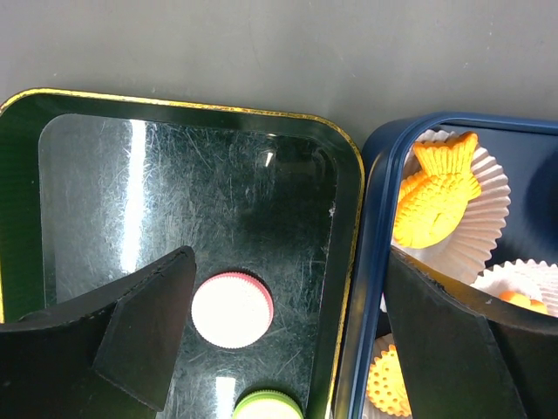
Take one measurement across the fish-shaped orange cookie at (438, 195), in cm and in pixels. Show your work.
Actual size ≈ 5.4 cm
Opposite edges: (431, 244), (448, 140)
Apparent size = sqrt((448 - 431)^2 + (244 - 140)^2) = 105 px
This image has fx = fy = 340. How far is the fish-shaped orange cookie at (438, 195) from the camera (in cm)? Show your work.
Depth = focal length * actual size / apparent size = 340 * 5.4 / 105 = 17.5 cm
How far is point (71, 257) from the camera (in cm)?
19.6
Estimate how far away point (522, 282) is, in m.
0.17
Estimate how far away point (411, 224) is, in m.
0.18
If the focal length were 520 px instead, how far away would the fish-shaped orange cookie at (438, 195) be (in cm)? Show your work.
Depth = focal length * actual size / apparent size = 520 * 5.4 / 105 = 26.7 cm
